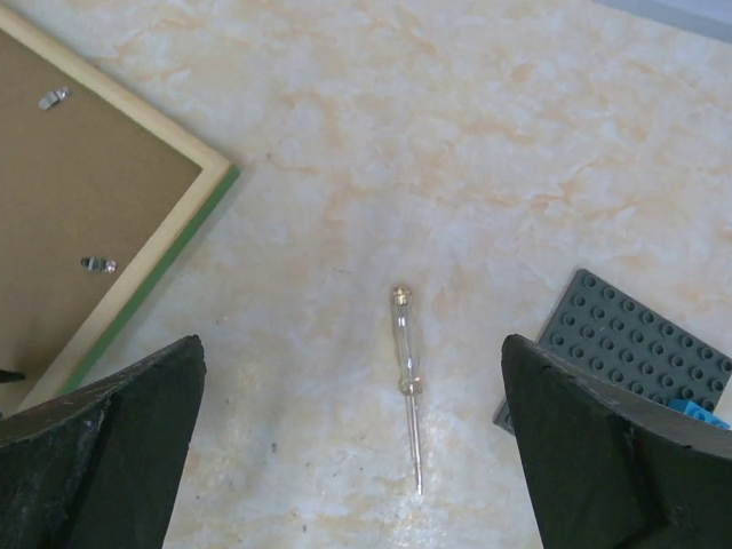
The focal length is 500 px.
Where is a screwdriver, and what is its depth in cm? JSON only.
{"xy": [411, 388], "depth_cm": 34.1}
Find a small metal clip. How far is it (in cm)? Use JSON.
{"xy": [57, 96], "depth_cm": 35.5}
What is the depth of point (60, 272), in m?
0.34
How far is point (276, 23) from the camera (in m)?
0.38
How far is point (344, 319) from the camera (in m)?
0.35
